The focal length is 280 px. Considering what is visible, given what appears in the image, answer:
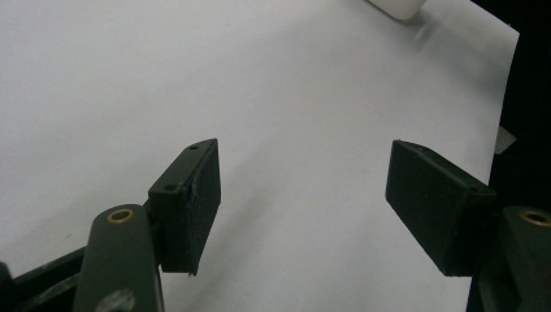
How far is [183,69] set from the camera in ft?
0.641

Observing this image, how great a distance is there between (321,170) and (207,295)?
0.100 m

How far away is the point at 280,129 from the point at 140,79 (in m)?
0.096

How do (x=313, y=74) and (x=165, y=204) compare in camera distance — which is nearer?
(x=165, y=204)

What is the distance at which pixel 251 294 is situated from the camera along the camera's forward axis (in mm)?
134

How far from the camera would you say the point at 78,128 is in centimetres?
15.2

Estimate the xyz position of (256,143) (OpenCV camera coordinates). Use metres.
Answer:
(-0.012, -0.008, 0.182)

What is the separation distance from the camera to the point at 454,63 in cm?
32.1

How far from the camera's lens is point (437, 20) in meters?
0.367

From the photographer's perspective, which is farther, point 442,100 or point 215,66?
point 442,100

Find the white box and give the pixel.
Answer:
[399, 5]

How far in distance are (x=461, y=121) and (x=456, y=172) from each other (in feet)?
0.743

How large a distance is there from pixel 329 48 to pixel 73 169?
0.727ft

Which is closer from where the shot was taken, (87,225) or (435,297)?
(87,225)

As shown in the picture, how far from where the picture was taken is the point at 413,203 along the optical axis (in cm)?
9.3

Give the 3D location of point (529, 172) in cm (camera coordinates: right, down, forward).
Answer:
(23.9, 1.5, 26.3)

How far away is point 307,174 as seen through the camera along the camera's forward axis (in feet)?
0.593

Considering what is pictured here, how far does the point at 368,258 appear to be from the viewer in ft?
0.535
